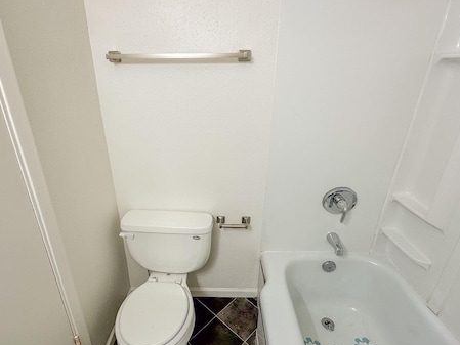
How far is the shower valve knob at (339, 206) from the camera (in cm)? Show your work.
Edges: (348, 187), (330, 213)
Actual span ≈ 17.0 cm
Apparent span = √((348 - 330)² + (213 - 187)²) = 32 px
Focal length ≈ 250 px
Depth = focal length · actual span / apparent span = 250 · 17.0 / 32 = 132.8 cm
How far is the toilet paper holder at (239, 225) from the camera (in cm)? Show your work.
Edges: (216, 222), (250, 222)
Actual span ≈ 20.2 cm
Apparent span = 250 - 216 = 34 px
Depth = focal length · actual span / apparent span = 250 · 20.2 / 34 = 148.5 cm
